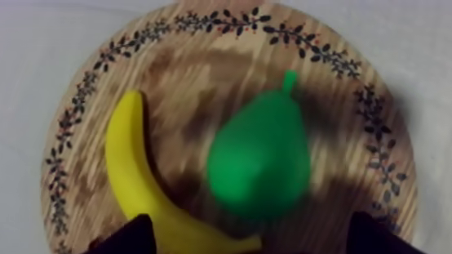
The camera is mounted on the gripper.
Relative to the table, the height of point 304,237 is 0.0 cm.
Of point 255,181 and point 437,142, point 437,142 is lower.
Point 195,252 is 3.3 cm above the table.
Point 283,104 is 3.8 cm above the table.
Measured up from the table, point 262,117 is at 4.9 cm.
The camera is 22.4 cm above the table.
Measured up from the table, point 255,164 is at 5.3 cm.
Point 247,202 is 4.7 cm above the table.
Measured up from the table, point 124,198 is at 3.5 cm.
